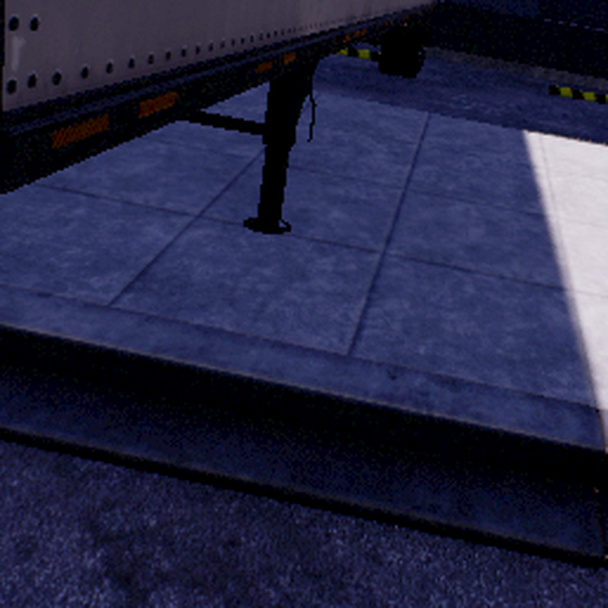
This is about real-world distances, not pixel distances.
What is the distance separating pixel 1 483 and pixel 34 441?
225 millimetres

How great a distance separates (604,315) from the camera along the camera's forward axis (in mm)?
4492

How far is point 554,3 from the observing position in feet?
48.9

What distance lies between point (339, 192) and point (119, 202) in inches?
62.9

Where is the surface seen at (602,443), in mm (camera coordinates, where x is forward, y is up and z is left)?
(3427, -621, -1372)

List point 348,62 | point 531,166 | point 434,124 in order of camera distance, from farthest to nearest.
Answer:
point 348,62, point 434,124, point 531,166

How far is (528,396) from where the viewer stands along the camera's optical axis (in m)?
3.68

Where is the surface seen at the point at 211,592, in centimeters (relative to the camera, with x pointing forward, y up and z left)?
(299, -101, 30)

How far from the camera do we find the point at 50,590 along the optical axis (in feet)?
9.72

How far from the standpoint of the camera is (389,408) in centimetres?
354

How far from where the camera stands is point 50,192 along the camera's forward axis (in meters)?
5.18

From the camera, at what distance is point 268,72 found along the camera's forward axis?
318 centimetres

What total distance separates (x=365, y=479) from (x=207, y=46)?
1963 millimetres

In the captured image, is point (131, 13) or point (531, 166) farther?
point (531, 166)

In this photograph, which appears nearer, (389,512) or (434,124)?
(389,512)

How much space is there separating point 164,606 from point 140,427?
883 millimetres

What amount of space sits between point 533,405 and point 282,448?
119cm

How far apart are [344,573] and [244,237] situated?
2.38 meters

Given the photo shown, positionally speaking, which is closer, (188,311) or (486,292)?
(188,311)

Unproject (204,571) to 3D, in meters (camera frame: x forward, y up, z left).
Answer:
(3.07, -0.96, 0.34)

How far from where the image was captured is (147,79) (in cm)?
207

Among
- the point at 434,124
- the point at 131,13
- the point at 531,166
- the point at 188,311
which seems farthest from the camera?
the point at 434,124

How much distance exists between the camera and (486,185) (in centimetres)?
626
